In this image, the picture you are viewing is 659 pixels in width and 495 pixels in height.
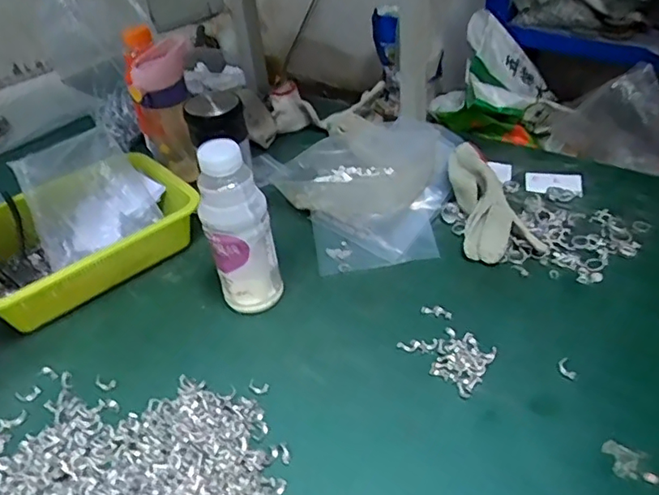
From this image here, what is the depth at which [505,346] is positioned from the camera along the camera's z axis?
55.1 cm

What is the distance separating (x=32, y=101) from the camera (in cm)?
114.4

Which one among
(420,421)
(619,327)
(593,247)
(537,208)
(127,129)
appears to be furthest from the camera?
(127,129)

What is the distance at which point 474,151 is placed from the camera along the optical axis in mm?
733

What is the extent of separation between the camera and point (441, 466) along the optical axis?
18.52 inches

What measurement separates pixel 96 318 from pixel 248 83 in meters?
0.53

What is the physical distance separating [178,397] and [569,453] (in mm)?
365

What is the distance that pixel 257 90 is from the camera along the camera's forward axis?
1.00 meters

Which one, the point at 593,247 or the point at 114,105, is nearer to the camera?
the point at 593,247

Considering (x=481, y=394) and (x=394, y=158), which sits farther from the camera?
(x=394, y=158)

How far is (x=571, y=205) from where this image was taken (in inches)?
28.87

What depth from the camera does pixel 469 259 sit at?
2.189ft

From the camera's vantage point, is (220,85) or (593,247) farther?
(220,85)

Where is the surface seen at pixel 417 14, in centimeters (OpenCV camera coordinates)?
(12.2, -32.4, 75.8)

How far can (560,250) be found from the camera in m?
0.66

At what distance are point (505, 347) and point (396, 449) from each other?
15.6 cm

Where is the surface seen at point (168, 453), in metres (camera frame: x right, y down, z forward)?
(-0.142, 0.181, 0.497)

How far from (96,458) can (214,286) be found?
0.779 ft

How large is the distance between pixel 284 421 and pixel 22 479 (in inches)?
8.80

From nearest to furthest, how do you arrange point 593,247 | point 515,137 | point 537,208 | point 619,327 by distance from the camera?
point 619,327 → point 593,247 → point 537,208 → point 515,137

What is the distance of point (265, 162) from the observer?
2.914 feet

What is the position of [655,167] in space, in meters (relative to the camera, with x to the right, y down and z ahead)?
(0.882, -0.216, 1.434)

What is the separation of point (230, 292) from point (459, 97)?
4.707 ft
